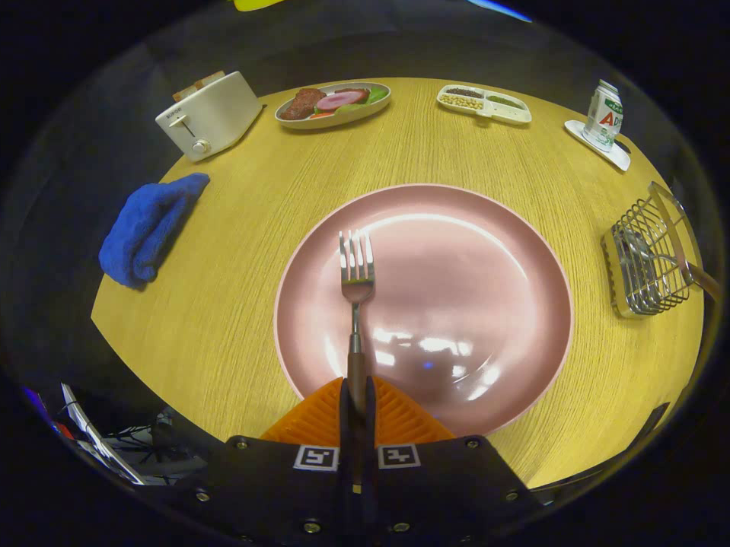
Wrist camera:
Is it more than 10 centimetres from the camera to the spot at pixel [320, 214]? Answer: Yes
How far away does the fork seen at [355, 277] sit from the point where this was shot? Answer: ~17.7 centimetres
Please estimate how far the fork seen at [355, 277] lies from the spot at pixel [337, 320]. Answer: ~3.8 centimetres
